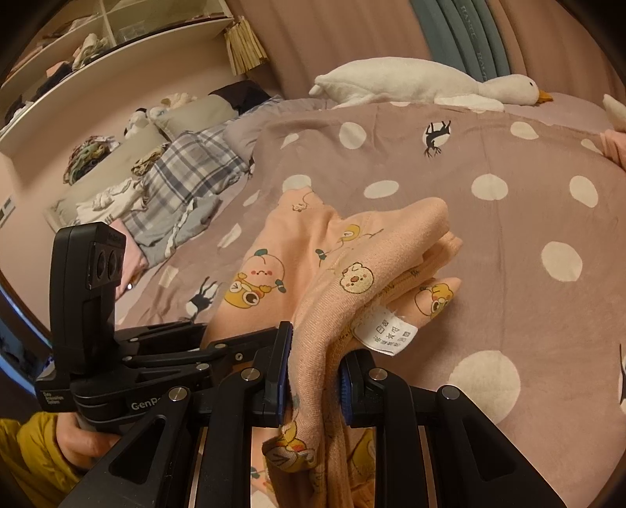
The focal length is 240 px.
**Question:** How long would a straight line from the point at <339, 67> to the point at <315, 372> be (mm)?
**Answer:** ~765 mm.

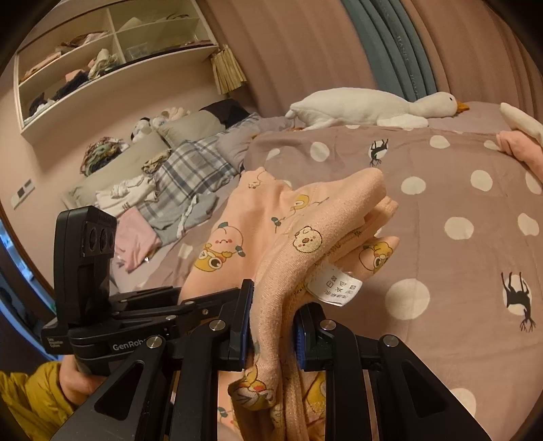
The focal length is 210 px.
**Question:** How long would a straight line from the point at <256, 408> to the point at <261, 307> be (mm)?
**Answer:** ~53 mm.

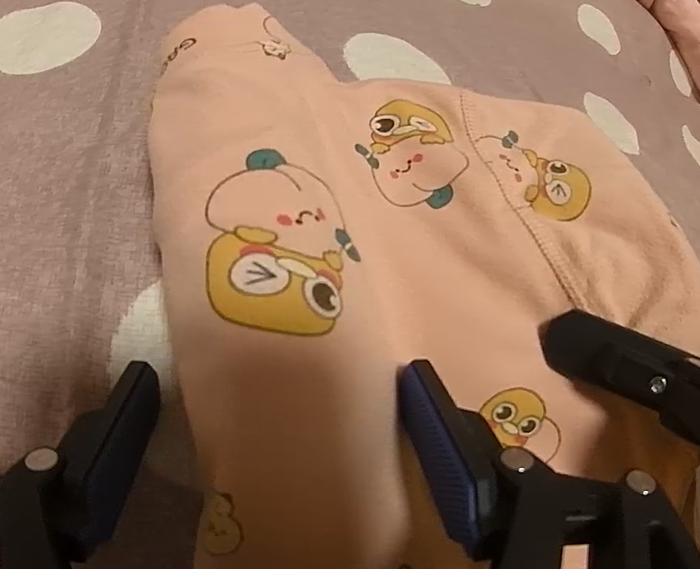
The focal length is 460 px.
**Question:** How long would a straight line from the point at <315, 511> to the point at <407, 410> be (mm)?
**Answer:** ~34 mm.

